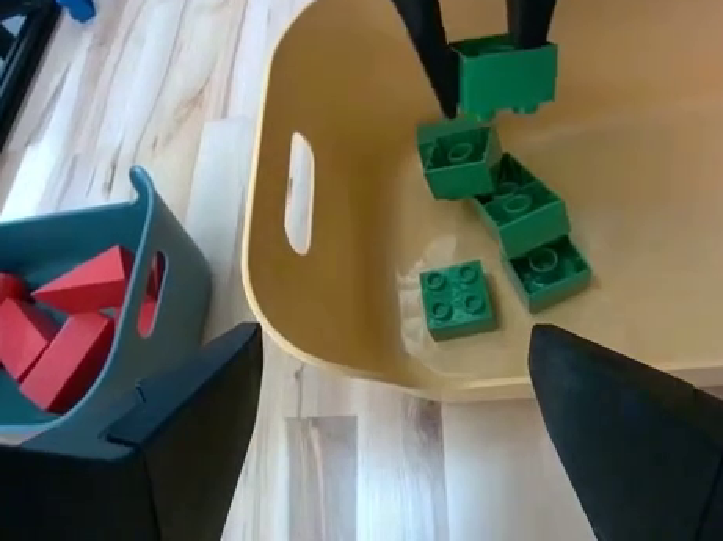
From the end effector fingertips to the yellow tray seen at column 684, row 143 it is two hundred forty-six millimetres.
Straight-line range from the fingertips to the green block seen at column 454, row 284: one hundred fifty-five millimetres.
